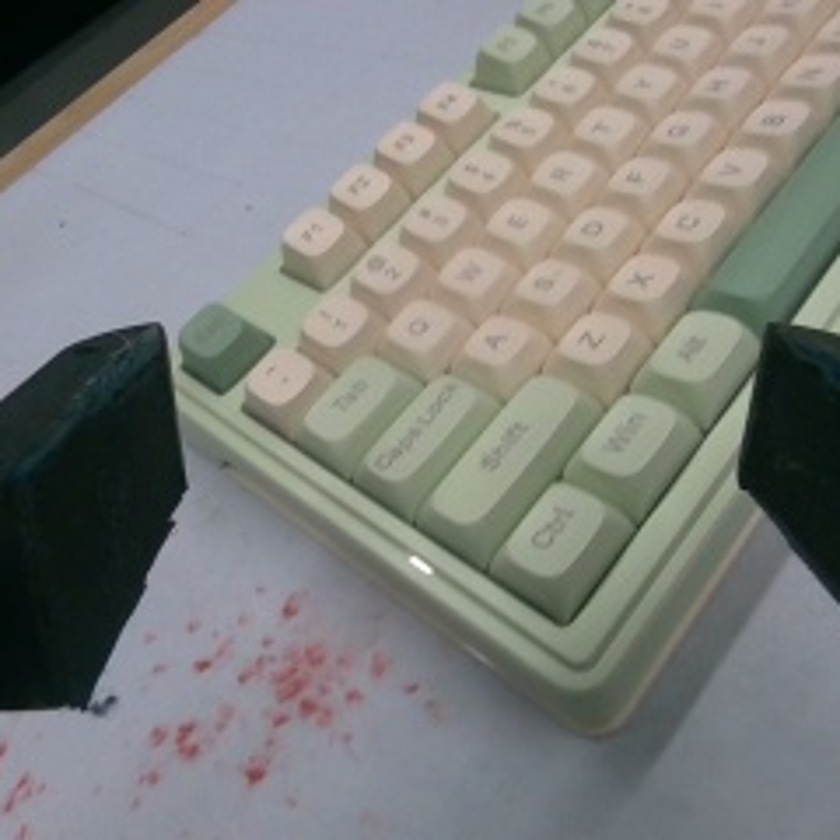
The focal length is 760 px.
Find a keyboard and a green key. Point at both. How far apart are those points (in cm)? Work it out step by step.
Keyboard: pixel (687, 173), depth: about 18.3 cm
Green key: pixel (225, 344), depth: about 18.6 cm
Gap in the image plane: about 11.9 cm
Depth gap = 18.6 - 18.3 = 0.3 cm
Straight-line distance = sqrt(gap in the image plane^2 + depth gap^2) = sqrt(11.9^2 + 0.3^2) = 11.9 cm
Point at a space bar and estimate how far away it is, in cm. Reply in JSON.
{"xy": [771, 271], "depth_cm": 15.5}
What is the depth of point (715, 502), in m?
0.138
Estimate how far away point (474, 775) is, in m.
0.143
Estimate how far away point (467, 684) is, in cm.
15.4
